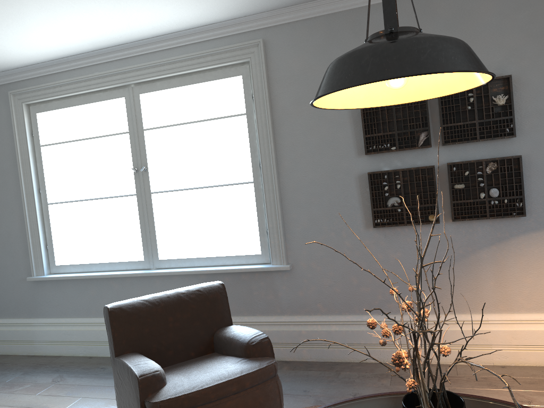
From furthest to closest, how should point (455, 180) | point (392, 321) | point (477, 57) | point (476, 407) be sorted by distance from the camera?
point (392, 321), point (455, 180), point (476, 407), point (477, 57)

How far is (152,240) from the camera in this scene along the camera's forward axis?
419 centimetres

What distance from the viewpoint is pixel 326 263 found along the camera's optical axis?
12.1 feet

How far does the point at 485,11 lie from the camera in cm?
320

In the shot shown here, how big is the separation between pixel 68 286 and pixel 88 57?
6.98 feet

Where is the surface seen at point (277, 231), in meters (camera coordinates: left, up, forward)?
(-0.04, -0.25, 3.76)

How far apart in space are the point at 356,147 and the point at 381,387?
169cm

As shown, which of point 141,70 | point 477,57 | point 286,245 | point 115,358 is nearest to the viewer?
point 477,57

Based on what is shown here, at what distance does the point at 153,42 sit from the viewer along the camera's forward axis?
3942mm

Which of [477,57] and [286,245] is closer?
[477,57]

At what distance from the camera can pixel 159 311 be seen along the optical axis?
118 inches

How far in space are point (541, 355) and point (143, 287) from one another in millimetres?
3160

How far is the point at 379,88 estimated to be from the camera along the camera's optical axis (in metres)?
1.55

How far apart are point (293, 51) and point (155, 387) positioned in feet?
8.37

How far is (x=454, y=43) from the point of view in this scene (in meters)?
1.16

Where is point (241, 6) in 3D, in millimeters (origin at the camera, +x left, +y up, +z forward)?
(219, 1417, 3436)

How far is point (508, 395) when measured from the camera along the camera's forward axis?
2.87 metres

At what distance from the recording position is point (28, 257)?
4602 mm

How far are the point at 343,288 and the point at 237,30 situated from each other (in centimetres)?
219

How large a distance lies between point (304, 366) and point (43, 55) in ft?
11.2

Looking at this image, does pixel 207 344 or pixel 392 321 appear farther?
pixel 392 321

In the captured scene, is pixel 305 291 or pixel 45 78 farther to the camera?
pixel 45 78

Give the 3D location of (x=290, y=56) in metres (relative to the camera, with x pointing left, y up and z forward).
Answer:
(-0.15, 1.12, 3.64)
